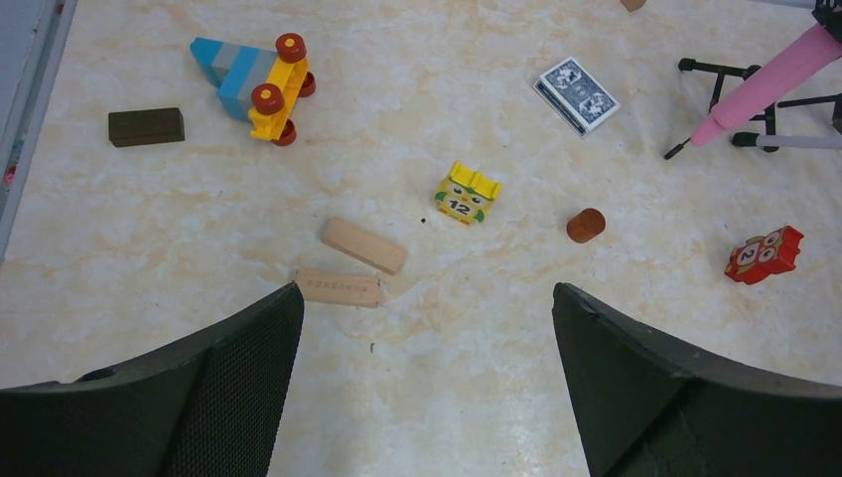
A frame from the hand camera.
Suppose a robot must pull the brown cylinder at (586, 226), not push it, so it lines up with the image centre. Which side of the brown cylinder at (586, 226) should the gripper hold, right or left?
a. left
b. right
a. left
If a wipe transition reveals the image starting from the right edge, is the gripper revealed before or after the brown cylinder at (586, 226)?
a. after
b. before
a. after
